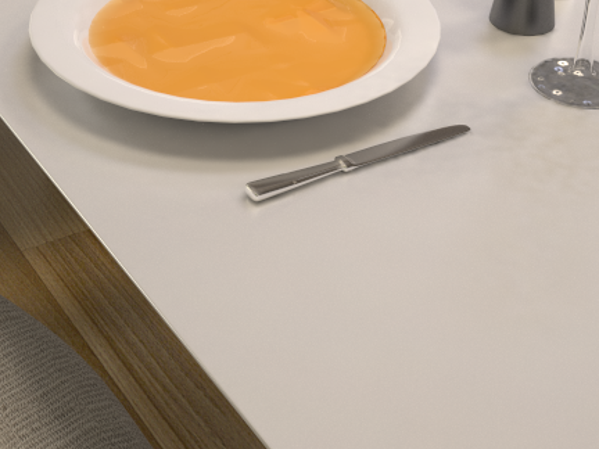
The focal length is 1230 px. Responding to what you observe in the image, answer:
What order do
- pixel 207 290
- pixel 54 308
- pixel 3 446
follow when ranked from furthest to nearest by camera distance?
1. pixel 54 308
2. pixel 3 446
3. pixel 207 290

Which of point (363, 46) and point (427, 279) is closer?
point (427, 279)

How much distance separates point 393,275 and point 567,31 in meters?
0.38

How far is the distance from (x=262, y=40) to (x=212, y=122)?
0.33 feet

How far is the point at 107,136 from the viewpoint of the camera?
894mm

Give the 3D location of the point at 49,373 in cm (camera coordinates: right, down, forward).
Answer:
(-20, 12, 105)

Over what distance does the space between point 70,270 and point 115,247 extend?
1.22 meters

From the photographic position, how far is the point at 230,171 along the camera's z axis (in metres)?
0.86

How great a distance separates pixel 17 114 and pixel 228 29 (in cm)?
18

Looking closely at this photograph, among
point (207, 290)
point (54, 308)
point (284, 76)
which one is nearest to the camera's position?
point (207, 290)

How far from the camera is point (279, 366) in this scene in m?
0.71

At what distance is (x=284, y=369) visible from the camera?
706mm

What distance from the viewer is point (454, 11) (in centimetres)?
107

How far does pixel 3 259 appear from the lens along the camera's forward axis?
2.01 meters

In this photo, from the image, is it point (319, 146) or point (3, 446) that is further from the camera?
point (3, 446)

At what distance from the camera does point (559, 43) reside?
1.03 m

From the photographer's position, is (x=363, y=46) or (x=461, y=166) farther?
(x=363, y=46)

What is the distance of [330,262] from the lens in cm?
78

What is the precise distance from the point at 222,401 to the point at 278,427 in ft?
3.63

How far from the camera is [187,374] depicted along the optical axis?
181cm

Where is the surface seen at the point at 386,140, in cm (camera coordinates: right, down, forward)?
(6, -6, 90)

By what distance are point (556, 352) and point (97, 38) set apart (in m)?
0.45

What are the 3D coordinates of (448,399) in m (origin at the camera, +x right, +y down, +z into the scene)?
(0.08, 0.10, 0.69)
